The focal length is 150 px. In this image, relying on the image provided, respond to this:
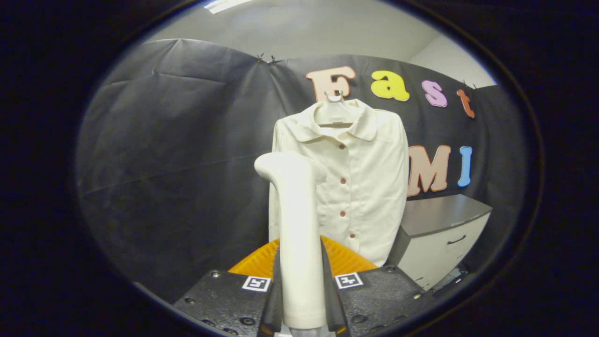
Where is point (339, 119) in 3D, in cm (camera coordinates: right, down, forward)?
(10.1, -17.6, 39.4)

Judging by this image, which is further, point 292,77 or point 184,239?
point 292,77

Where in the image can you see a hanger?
(335,112)

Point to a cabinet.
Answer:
[440,238]

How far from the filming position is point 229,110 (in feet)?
1.668

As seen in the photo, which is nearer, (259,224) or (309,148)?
(309,148)

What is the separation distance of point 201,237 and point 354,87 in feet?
3.389

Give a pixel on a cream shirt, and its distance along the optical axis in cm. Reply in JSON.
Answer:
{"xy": [361, 187], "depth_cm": 38.0}

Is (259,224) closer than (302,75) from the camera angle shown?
Yes

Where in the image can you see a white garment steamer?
(296,234)

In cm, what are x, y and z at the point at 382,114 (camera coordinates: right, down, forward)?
(22.8, -20.1, 37.2)

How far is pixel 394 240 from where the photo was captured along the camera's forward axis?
388 millimetres

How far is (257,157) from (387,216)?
538 mm

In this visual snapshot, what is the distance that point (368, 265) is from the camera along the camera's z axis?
0.261 ft

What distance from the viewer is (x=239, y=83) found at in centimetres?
53.3

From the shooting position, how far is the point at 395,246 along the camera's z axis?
37.5 centimetres

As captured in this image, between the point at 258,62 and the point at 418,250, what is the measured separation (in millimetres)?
1207

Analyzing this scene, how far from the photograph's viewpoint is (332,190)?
400mm

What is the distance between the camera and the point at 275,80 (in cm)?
72.4

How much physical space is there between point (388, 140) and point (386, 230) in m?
0.287

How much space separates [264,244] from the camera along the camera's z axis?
58.4 centimetres
